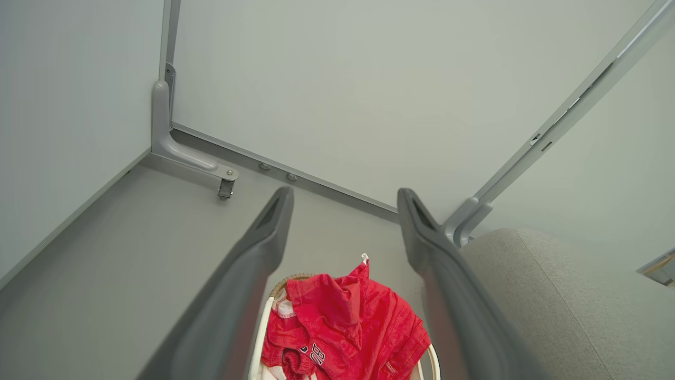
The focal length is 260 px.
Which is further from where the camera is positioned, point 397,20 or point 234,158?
point 234,158

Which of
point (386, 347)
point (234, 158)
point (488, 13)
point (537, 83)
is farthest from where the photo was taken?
point (234, 158)

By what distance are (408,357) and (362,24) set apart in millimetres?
702

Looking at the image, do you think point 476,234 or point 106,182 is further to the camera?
point 476,234

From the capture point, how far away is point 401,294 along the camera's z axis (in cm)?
74.0

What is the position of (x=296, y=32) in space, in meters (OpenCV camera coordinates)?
(-0.098, -0.389, 0.578)

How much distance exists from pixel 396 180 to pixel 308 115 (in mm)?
345

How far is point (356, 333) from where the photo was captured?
0.46m

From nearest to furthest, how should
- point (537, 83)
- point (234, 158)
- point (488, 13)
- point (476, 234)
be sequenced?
point (488, 13) < point (537, 83) < point (234, 158) < point (476, 234)

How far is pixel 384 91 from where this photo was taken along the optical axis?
66.0 centimetres

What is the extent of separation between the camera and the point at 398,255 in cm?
85.9

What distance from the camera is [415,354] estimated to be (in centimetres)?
45.8

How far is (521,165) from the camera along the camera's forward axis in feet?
2.62

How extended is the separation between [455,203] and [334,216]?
42.7 centimetres

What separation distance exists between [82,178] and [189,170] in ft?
0.83

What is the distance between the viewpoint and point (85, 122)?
1.263 ft

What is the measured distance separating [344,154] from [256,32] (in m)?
0.38

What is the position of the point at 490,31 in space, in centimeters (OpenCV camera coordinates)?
(35.0, -39.1, 57.0)

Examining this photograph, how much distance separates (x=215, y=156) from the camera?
80.7 cm

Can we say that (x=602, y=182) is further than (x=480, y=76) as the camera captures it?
Yes

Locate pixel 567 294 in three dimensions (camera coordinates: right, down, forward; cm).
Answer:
(43.2, 17.7, 46.3)

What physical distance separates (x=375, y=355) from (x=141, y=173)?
0.71 meters

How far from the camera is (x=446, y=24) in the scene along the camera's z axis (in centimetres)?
56.3
